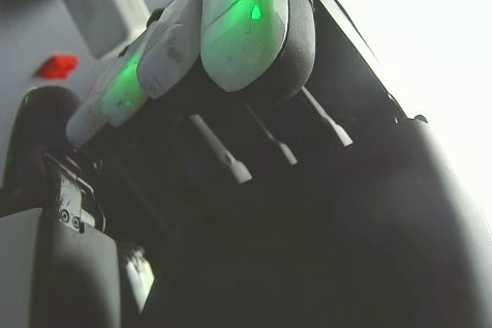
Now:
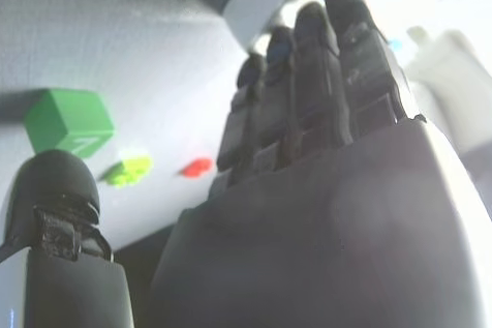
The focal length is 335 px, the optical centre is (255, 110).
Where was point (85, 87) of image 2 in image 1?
out of view
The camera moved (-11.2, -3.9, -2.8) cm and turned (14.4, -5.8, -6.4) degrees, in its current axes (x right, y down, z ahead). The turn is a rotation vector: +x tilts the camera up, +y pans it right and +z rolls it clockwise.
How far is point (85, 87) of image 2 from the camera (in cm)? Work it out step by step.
In image 1: out of view, so can't triangulate
Depth by eye ~ 18.1 cm
